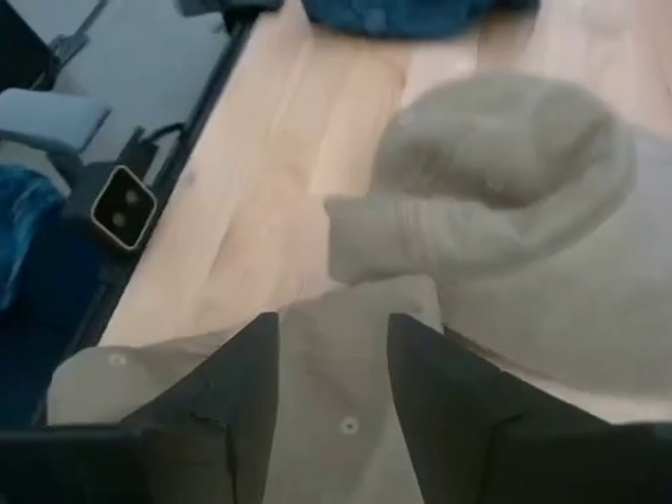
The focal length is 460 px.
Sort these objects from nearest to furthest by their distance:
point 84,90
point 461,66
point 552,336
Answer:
point 552,336, point 461,66, point 84,90

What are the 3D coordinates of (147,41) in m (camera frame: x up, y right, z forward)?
(0.868, -0.775, 1.806)

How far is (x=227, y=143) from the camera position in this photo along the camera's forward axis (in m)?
0.334

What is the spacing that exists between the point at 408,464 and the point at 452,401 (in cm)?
14.5

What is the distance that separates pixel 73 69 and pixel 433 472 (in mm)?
2232

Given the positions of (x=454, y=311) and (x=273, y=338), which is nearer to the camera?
(x=273, y=338)

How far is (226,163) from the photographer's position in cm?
32.3

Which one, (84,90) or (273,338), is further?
(84,90)

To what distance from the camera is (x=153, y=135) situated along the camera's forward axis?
320 mm

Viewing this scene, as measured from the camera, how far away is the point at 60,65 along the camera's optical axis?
1860mm

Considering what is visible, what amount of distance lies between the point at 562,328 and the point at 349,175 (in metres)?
0.152

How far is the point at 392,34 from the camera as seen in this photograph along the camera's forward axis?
1.151ft

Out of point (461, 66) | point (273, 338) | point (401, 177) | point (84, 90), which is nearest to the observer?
point (273, 338)

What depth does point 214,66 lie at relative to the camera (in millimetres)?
388

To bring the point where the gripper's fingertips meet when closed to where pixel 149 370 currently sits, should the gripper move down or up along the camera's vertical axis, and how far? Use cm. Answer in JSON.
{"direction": "down", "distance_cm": 3.7}

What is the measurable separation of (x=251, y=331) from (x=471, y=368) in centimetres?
4.2

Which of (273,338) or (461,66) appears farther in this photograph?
(461,66)

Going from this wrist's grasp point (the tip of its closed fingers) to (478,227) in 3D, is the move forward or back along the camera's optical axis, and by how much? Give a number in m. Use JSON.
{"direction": "forward", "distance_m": 0.087}

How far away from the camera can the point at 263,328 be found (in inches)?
3.68

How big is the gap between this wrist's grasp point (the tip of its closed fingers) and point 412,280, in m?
0.095

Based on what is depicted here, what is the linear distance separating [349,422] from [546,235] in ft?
0.377

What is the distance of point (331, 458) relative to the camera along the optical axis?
0.660ft

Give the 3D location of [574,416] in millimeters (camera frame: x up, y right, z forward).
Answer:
(-22, 32, 64)

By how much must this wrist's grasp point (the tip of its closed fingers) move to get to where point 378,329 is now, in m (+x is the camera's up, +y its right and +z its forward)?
(-0.016, 0.018, 0.097)

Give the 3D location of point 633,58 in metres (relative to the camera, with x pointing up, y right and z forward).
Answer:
(0.120, 0.183, 0.297)

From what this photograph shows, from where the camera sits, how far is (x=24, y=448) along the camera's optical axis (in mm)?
33

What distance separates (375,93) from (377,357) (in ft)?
0.665
